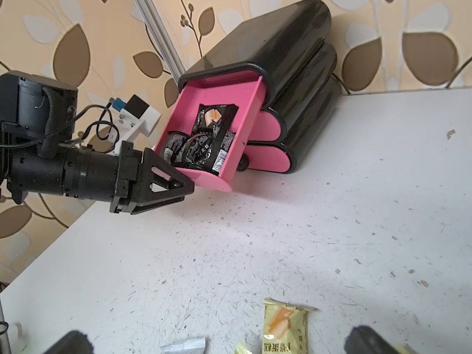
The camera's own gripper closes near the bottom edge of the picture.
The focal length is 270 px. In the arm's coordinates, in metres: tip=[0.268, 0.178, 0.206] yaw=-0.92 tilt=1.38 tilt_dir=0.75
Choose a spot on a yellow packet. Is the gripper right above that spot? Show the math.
Yellow packet: pixel (284, 329)
Spot straight below the gripper: below the image
Offset right in the image ≈ -0.005 m
Offset up in the image ≈ 0.088 m
Image right, in the arm's axes = (cos(yaw), sin(yaw)) = (cos(-0.92), sin(-0.92)) = (0.606, -0.796)
Image up, in the arm's axes = (-sin(yaw), cos(yaw)) = (0.796, 0.606)
Move = offset right × image right + offset up × image up = -0.005 × (0.606, -0.796) + 0.088 × (0.796, 0.606) = (0.067, 0.057) m
Goal = tip + move = (0.268, 0.178) + (0.067, 0.057) = (0.335, 0.235) m
Length of the move = √(0.067² + 0.057²) = 0.088 m
Lined up (within 0.02 m)? 0.088 ≥ 0.02, so no
